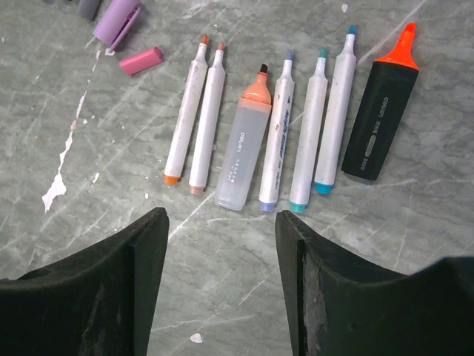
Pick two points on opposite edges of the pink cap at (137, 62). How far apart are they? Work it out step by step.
Actual span ≈ 3.3 cm
Opposite edges: (122, 69), (161, 53)
Span in the image = sqrt((161 - 122)^2 + (69 - 53)^2) = 42 px
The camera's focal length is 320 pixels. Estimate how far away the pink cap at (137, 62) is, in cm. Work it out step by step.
Distance from the camera = focal length * actual span / span in the image = 320 * 3.3 / 42 = 25.1 cm
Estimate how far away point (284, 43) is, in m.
0.223
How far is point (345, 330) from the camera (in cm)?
6.0
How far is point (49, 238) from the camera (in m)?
0.290
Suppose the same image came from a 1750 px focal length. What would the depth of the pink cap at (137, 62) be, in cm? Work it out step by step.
Distance from the camera = focal length * actual span / span in the image = 1750 * 3.3 / 42 = 137.5 cm
